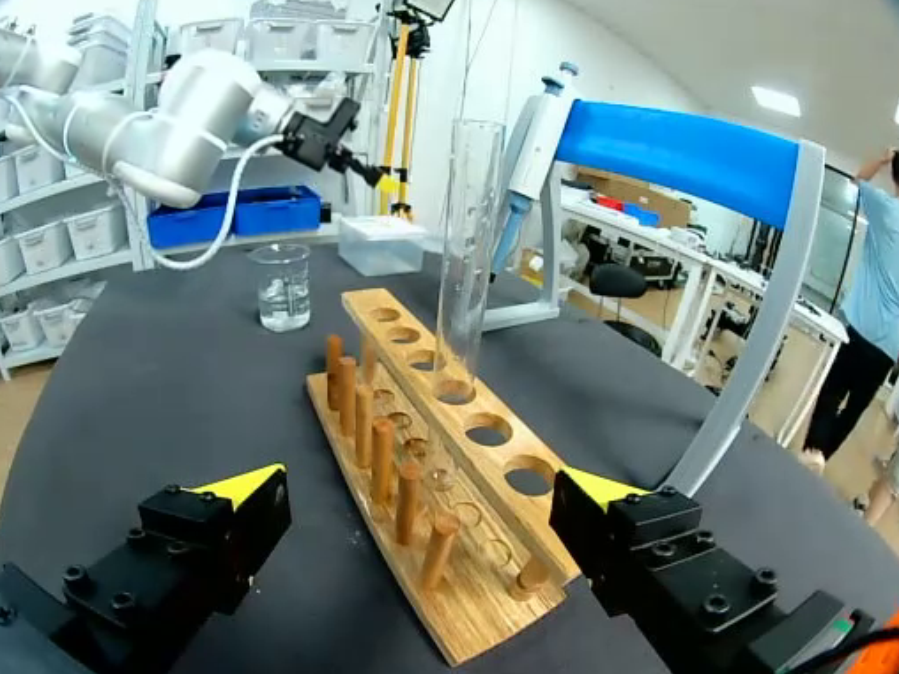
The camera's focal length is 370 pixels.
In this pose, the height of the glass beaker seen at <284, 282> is 3.2 in.
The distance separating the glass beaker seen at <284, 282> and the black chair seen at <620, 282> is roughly 56.2 in.
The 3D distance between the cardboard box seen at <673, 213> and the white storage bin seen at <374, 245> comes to 131.6 in.
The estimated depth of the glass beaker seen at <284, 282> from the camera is 14.4 in.
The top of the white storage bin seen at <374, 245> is 2.7 in above the table.
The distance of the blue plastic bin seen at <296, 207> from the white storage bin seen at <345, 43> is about 34.0 in.
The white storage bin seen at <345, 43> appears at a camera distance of 52.4 in.
